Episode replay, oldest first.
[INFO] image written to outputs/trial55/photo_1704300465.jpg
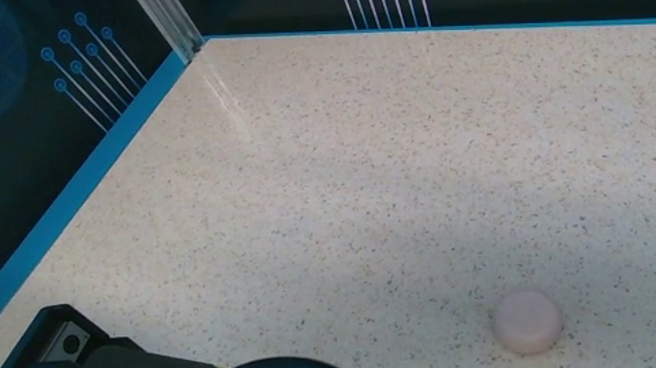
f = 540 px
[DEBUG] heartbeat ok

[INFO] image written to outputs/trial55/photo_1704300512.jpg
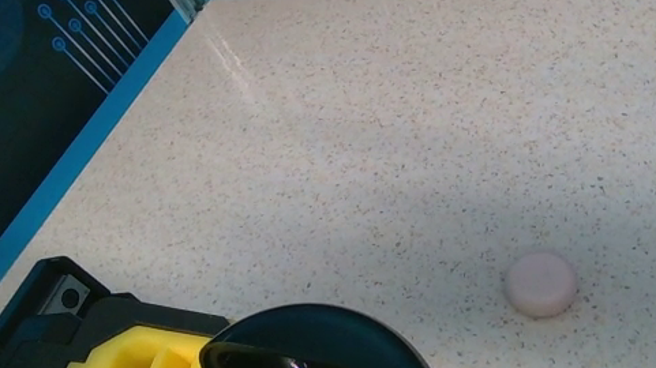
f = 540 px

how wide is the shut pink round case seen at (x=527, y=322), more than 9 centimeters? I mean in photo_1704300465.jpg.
No.
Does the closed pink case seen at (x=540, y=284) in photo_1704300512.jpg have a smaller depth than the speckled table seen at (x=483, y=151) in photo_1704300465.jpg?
Yes.
